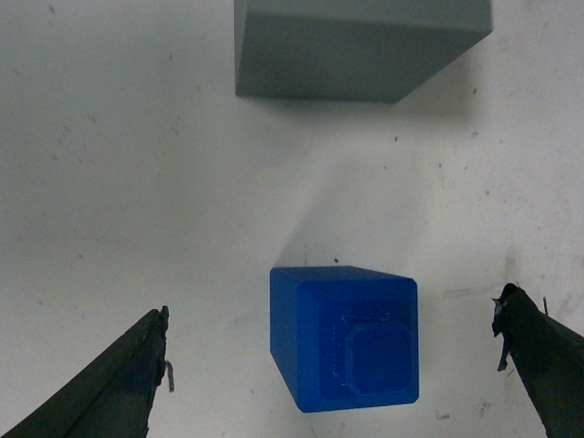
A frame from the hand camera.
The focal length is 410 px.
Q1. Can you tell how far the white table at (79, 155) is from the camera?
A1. Close to 18.8 centimeters.

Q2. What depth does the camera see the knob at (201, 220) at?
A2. I don't see the knob anywhere in the frame.

